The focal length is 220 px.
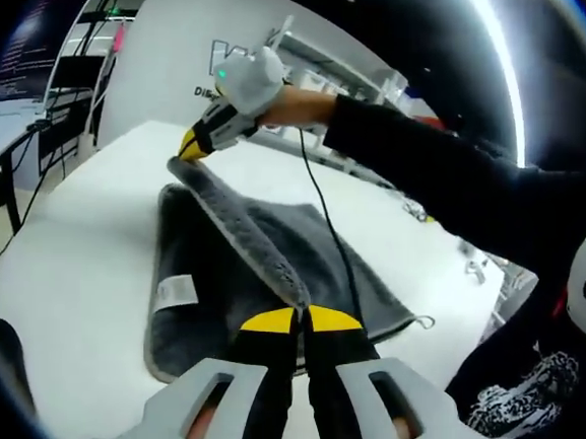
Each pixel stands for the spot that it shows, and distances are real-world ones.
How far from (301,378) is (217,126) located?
0.308 meters

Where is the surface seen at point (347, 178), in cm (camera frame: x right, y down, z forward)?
(32.8, -24.3, 125.0)

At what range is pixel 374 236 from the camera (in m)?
0.565

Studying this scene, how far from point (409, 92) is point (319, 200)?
414.6 cm

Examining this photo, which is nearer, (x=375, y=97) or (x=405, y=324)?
(x=405, y=324)

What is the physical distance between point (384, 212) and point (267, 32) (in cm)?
259.1

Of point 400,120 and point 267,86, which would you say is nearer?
point 267,86

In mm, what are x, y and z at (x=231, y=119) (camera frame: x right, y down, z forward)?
(-82, -131, 252)

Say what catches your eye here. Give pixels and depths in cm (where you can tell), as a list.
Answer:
- white label (176,291): 16.2 cm
- white bench (91,265)
- towel (264,275): 14.8 cm

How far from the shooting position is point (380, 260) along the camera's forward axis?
0.451 m

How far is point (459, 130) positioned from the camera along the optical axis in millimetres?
3750

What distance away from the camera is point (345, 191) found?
93.3 cm

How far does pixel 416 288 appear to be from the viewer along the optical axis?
0.397m

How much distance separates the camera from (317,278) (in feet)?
0.921

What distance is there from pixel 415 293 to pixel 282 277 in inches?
14.42

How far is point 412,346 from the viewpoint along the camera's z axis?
0.775ft

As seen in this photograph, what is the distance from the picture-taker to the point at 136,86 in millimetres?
1610
